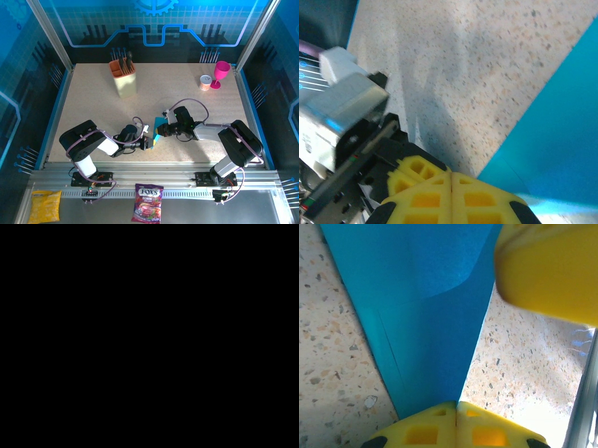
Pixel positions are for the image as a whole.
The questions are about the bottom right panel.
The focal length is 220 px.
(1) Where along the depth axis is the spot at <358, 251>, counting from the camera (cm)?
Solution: 8.8cm.
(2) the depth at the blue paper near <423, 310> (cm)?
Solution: 10.1cm.
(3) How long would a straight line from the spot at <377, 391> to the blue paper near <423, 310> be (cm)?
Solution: 4.0cm.
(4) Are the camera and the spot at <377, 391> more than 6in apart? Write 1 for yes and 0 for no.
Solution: 0
